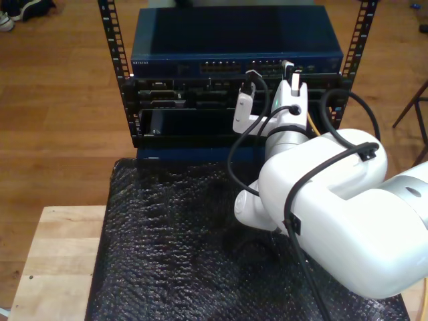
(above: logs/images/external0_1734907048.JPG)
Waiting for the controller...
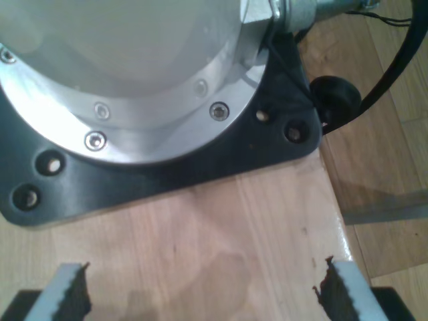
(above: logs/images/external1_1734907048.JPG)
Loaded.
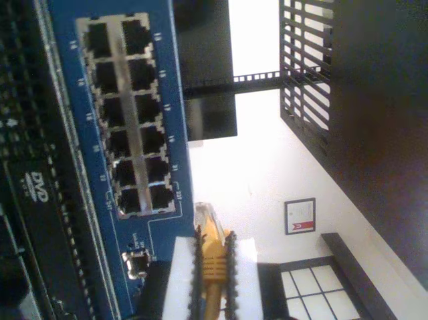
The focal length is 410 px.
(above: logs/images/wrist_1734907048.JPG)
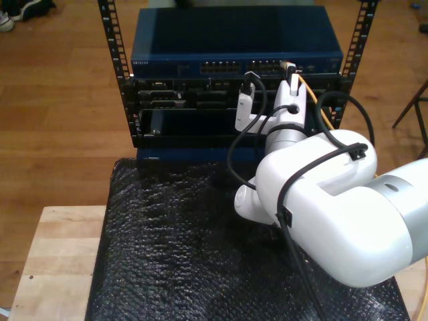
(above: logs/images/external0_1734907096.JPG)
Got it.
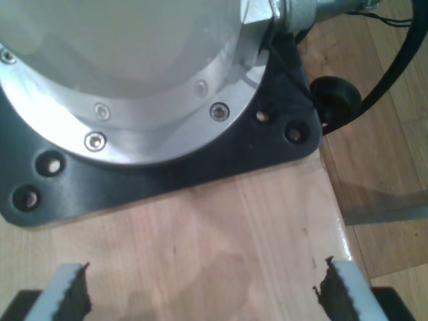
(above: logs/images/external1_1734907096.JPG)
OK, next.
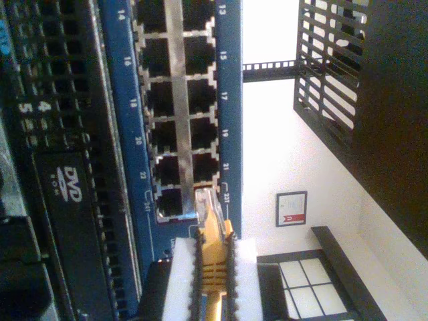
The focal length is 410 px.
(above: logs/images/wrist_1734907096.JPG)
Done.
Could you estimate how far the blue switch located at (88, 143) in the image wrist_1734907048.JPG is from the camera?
170 mm

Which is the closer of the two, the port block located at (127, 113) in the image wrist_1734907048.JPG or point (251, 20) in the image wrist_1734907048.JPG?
the port block located at (127, 113) in the image wrist_1734907048.JPG

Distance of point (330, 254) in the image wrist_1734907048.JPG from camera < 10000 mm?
yep

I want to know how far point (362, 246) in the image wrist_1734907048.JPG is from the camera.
5645 mm

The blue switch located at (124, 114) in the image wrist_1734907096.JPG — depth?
140 mm

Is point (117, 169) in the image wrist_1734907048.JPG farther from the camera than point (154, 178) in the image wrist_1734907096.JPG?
yep

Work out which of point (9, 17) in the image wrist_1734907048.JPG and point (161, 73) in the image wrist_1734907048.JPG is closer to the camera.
point (9, 17) in the image wrist_1734907048.JPG

